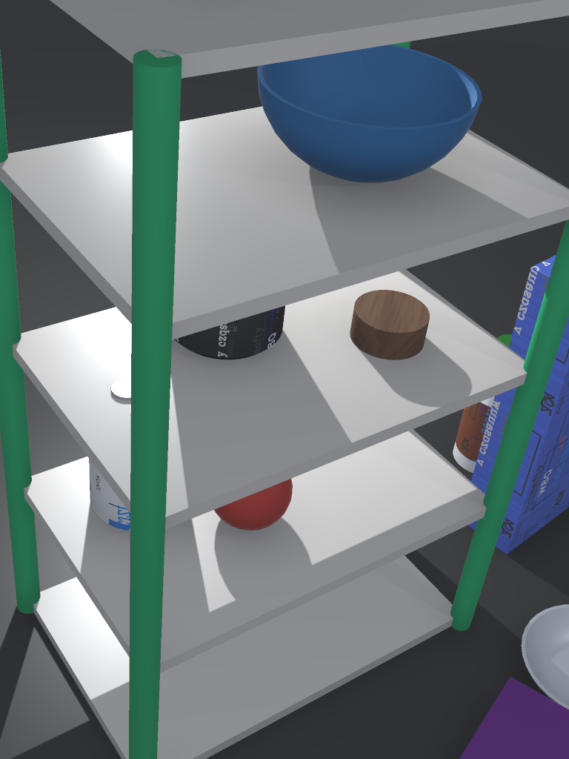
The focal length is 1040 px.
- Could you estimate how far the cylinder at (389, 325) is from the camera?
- ~28.7 inches
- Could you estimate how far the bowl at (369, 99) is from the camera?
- ~27.8 inches
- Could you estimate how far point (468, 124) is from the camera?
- ~24.5 inches
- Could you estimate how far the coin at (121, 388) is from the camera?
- ~26.8 inches
